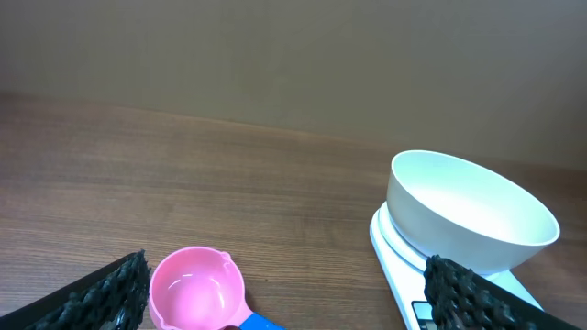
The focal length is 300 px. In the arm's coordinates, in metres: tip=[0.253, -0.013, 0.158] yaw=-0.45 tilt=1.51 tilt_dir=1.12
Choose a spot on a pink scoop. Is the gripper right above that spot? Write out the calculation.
Pink scoop: pixel (196, 289)
Where the gripper would land: below the image
Gap right in the image ≈ -0.059 m
Gap up in the image ≈ 0.107 m
Image right, in the arm's axes = (cos(yaw), sin(yaw)) = (cos(-0.45), sin(-0.45)) = (0.900, -0.435)
Image up, in the arm's axes = (-sin(yaw), cos(yaw)) = (0.435, 0.900)
Move = gap right · image right + gap up · image up = -0.059 · (0.900, -0.435) + 0.107 · (0.435, 0.900) = (-0.007, 0.122) m
Goal = tip + move = (0.253, -0.013) + (-0.007, 0.122) = (0.246, 0.109) m
Distance to move = √((-0.007)² + 0.122²) = 0.122 m
Lined up (within 0.02 m)? 0.122 ≥ 0.02, so no
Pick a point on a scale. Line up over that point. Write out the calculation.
Scale: pixel (402, 260)
Where the gripper would land: below the image
Gap right in the image ≈ 0.142 m
Gap up in the image ≈ 0.161 m
Image right, in the arm's axes = (cos(yaw), sin(yaw)) = (cos(-0.45), sin(-0.45)) = (0.900, -0.435)
Image up, in the arm's axes = (-sin(yaw), cos(yaw)) = (0.435, 0.900)
Move = gap right · image right + gap up · image up = 0.142 · (0.900, -0.435) + 0.161 · (0.435, 0.900) = (0.198, 0.083) m
Goal = tip + move = (0.253, -0.013) + (0.198, 0.083) = (0.451, 0.070) m
Distance to move = √(0.198² + 0.083²) = 0.215 m
Lined up already (within 0.02 m)? 0.215 ≥ 0.02, so no
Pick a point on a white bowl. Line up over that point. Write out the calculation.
White bowl: pixel (468, 216)
Where the gripper would land: below the image
Gap right in the image ≈ 0.244 m
Gap up in the image ≈ 0.229 m
Image right, in the arm's axes = (cos(yaw), sin(yaw)) = (cos(-0.45), sin(-0.45)) = (0.900, -0.435)
Image up, in the arm's axes = (-sin(yaw), cos(yaw)) = (0.435, 0.900)
Move = gap right · image right + gap up · image up = 0.244 · (0.900, -0.435) + 0.229 · (0.435, 0.900) = (0.319, 0.100) m
Goal = tip + move = (0.253, -0.013) + (0.319, 0.100) = (0.572, 0.087) m
Distance to move = √(0.319² + 0.100²) = 0.334 m
Lined up already (within 0.02 m)? 0.334 ≥ 0.02, so no
